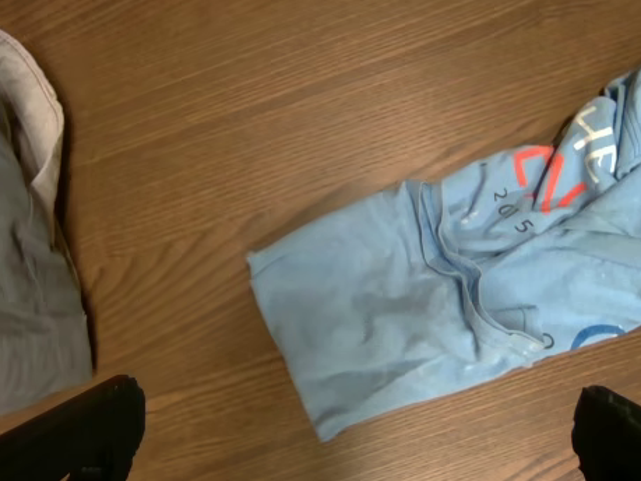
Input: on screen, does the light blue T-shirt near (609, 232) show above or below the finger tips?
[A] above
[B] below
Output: [A] above
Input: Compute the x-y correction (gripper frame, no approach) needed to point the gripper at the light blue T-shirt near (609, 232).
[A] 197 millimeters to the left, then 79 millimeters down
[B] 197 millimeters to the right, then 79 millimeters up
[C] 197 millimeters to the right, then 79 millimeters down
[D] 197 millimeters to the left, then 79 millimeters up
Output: [C] 197 millimeters to the right, then 79 millimeters down
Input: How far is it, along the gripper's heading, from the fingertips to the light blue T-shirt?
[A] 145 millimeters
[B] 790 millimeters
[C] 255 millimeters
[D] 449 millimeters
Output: [C] 255 millimeters
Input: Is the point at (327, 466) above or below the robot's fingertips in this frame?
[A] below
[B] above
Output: [A] below
